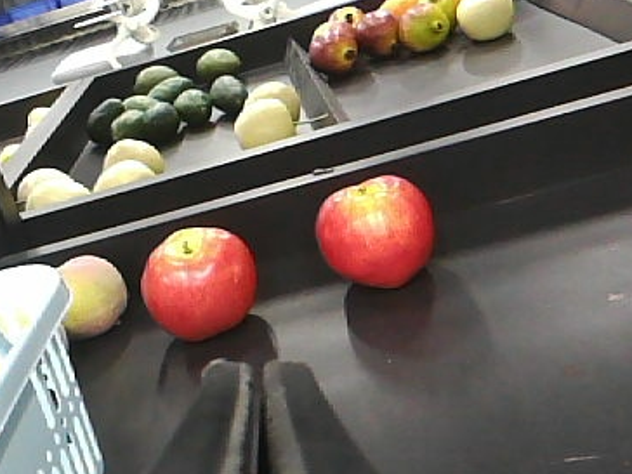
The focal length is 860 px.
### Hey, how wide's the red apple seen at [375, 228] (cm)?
9.6

